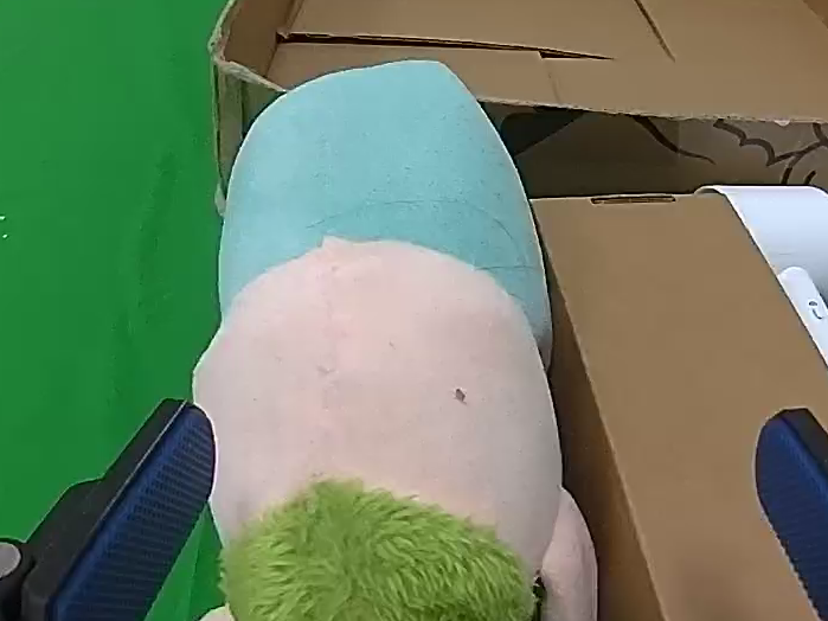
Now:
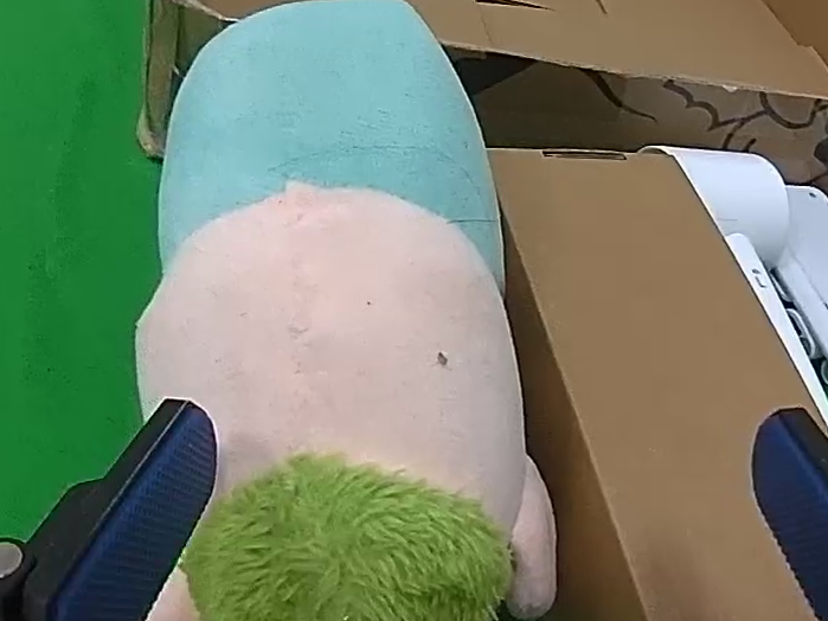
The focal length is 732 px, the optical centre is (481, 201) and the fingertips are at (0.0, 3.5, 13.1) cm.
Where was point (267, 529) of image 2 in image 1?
[290, 548]
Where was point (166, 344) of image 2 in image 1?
[214, 388]
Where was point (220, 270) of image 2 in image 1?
[262, 320]
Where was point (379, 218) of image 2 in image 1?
[408, 267]
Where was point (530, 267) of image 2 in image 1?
[573, 311]
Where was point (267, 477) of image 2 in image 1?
[292, 501]
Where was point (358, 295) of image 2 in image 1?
[382, 338]
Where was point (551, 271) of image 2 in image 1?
[594, 315]
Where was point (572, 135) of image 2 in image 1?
[625, 181]
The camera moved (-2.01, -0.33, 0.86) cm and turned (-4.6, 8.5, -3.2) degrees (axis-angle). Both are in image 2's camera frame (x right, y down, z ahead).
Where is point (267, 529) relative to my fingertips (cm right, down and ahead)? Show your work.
In image 1: (290, 548)
Lens distortion: large, but it has little effect on this depth
Corrected for the turn = (290, 548) rotated by (4.6, -8.5, 3.2) degrees = (159, 480)
Parallax in x = 159 − 267 = -108 px
Pixels from centre = 159 − 481 = -322 px
Depth = (focal length × move right − pixels from centre × move ahead) ÷ parallax = (732 × (-2.01) − (-322) × 0.86) ÷ (-108) = (-1471.32 − (-276.92)) ÷ (-108) = -1194.4 ÷ (-108) = 11.1 cm
Right of the camera ≈ -3.6 cm
Down from the camera ≈ 5.5 cm
Offset = (right, down, depth) − fingertips = (-3.6, 5.5, 11.1) − (0.0, 3.5, 13.1) = (-3.6, 2.0, -2.0) cm
Would the fingertips close on that exact spot? maybe
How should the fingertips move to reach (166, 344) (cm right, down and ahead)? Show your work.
In image 1: (214, 388)
Lens distortion: large, but it has little effect on this depth
Corrected for the turn = (214, 388) rotated by (4.6, -8.5, 3.2) degrees = (80, 318)
Parallax in x = 80 − 166 = -86 px
Pixels from centre = 80 − 481 = -401 px
Depth = (focal length × move right − pixels from centre × move ahead) ÷ parallax = (732 × (-2.01) − (-401) × 0.86) ÷ (-86) = (-1471.32 − (-344.86)) ÷ (-86) = -1126.46 ÷ (-86) = 13.1 cm
Right of the camera ≈ -6.1 cm
Down from the camera ≈ 2.8 cm
Offset = (right, down, depth) − fingertips = (-6.1, 2.8, 13.1) − (0.0, 3.5, 13.1) = (-6.1, -0.7, 0.0) cm
Would the fingertips close on that exact spot? no
